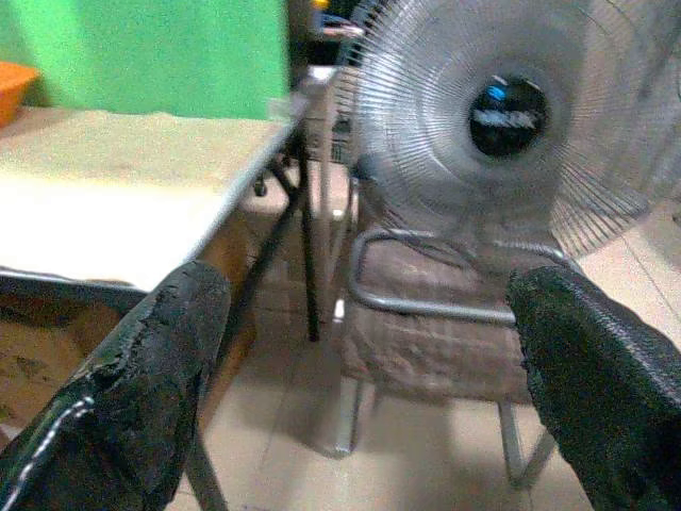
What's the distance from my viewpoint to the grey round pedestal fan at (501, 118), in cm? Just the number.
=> 53.8
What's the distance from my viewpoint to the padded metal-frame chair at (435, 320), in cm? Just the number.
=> 67.4
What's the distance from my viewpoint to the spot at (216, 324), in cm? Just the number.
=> 9.2
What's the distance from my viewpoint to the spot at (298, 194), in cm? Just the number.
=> 76.9
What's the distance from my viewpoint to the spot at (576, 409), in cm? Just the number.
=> 7.6
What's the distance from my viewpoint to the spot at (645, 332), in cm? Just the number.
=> 6.7
